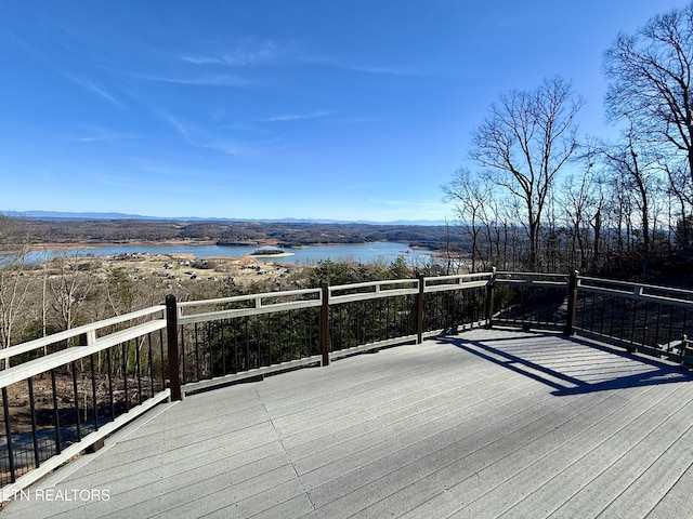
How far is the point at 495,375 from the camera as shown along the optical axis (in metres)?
3.42

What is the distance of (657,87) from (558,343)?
1344 centimetres

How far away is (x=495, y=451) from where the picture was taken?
215 cm

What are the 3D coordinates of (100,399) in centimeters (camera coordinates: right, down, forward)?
(-748, 426, 981)

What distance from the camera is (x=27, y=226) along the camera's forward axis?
14852mm

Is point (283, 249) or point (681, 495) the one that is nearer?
point (681, 495)

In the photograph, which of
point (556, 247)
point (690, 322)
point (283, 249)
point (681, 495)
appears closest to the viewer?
point (681, 495)

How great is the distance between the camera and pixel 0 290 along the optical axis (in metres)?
13.2

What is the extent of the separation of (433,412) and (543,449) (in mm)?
781

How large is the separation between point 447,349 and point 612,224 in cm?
1757

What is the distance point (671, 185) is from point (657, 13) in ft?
20.7

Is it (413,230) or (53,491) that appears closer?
(53,491)

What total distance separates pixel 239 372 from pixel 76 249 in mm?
19770

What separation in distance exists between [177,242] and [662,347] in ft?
185

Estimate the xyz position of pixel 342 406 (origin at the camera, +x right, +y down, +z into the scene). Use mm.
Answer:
(-33, 1270, 2799)

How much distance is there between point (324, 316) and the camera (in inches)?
146

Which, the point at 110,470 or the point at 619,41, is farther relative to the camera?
the point at 619,41

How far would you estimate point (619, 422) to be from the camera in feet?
8.23

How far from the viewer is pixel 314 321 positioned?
951cm

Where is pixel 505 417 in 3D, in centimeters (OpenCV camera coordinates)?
(127, 127, 258)

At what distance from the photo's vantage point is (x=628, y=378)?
11.0 feet

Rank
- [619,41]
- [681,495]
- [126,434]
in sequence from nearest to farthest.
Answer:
[681,495]
[126,434]
[619,41]

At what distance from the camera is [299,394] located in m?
3.04
